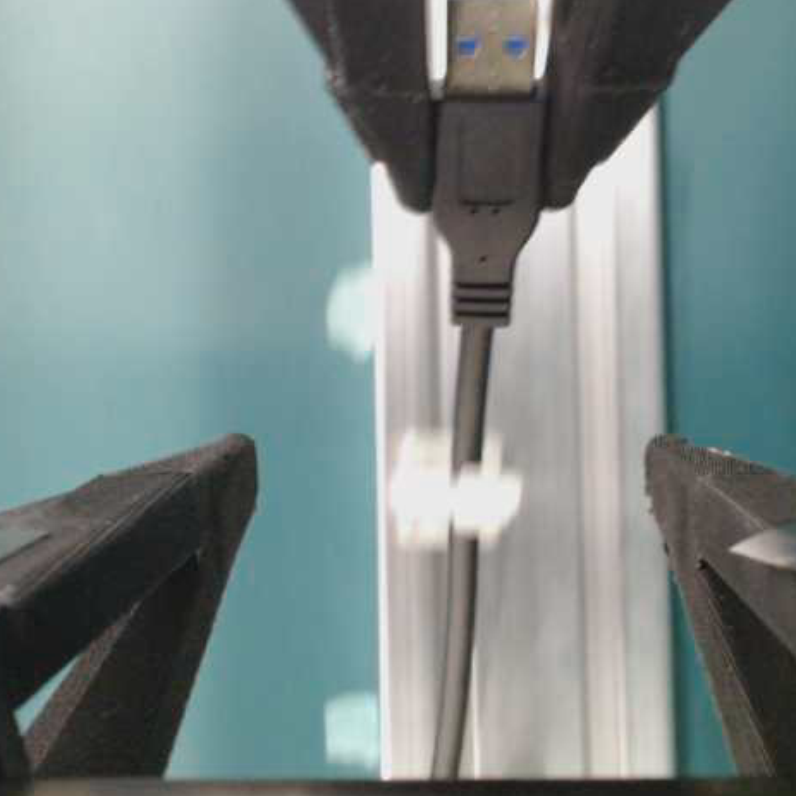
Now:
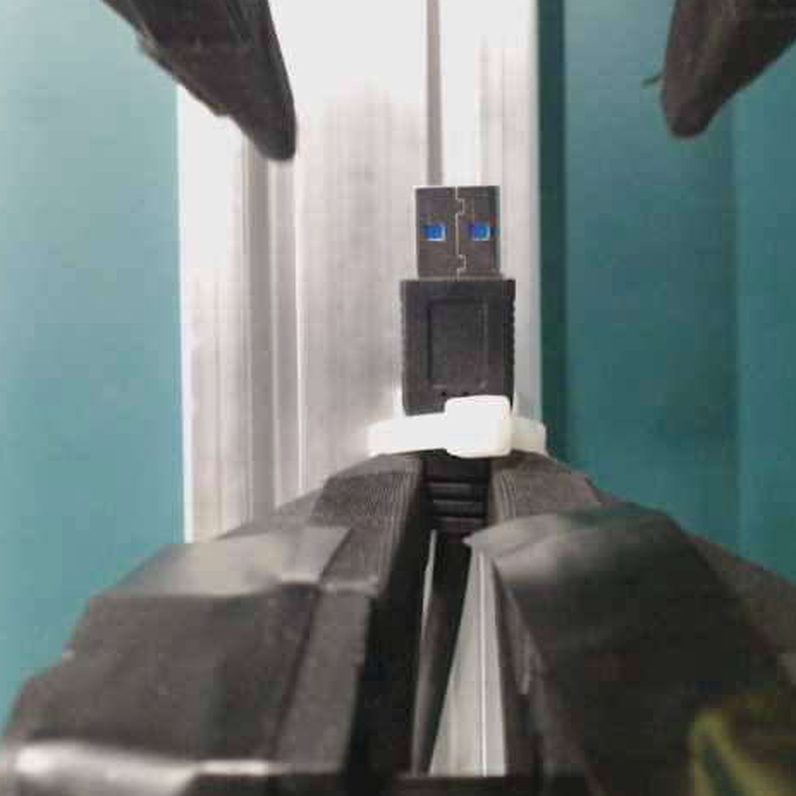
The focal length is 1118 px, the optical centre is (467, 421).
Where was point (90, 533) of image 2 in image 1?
[280, 137]
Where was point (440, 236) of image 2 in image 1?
moved
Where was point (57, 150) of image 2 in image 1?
out of view
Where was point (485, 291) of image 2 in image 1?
moved
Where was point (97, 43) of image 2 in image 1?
out of view
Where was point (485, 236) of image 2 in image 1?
moved
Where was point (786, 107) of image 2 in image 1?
out of view
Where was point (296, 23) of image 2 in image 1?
out of view
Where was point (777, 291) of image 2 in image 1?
out of view
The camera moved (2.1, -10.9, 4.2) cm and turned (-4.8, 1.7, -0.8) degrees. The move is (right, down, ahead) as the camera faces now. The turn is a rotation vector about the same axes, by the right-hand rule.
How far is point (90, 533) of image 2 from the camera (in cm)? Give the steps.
Same point in image 1: (280, 137)
Lens distortion: small
Corrected for the turn = (280, 137) rotated by (4.8, -1.7, 0.8) degrees = (245, 30)
Shift in y = 30 - 533 = -503 px
Pixels from centre = 30 - 421 = -391 px
Depth = (focal length · move down - pixels from centre · move ahead) / shift = (1118 · (-10.9) - (-391) · 4.2) / (-503) = (-12186.2 - (-1642.2)) / (-503) = -10544 / (-503) = 21.0 cm
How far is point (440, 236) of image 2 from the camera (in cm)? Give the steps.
Same point in image 1: it moved, so can't triangulate
Depth by eye ≈ 15.3 cm
